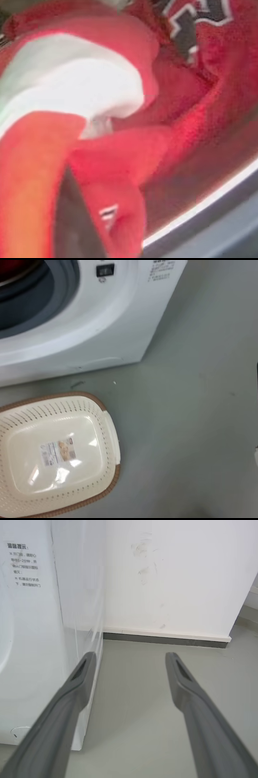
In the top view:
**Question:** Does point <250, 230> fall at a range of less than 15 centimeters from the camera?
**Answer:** No.

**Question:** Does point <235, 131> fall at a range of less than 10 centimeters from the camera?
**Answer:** No.

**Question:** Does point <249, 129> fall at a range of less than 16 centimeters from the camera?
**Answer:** No.

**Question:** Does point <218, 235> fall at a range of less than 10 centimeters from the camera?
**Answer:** No.

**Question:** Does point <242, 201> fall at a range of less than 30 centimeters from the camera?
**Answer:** Yes.

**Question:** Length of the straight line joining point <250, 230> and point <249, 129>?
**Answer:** I get 5 centimeters.

